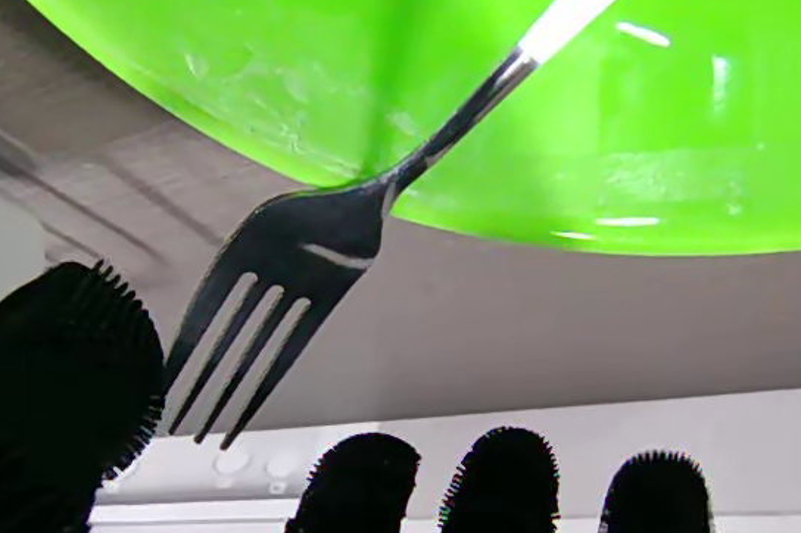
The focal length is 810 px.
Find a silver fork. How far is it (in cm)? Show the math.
Position in the image: (307, 242)
Endpoints: (289, 194), (373, 262)
Apparent size = √((373 - 289)² + (262 - 194)²) = 108 px
Physical size ≈ 1.9 cm
Depth = focal length · physical size / apparent size = 810 · 1.9 / 108 = 14.2 cm
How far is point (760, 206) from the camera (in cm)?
13.0
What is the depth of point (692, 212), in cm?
13.3
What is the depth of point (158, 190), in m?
0.244
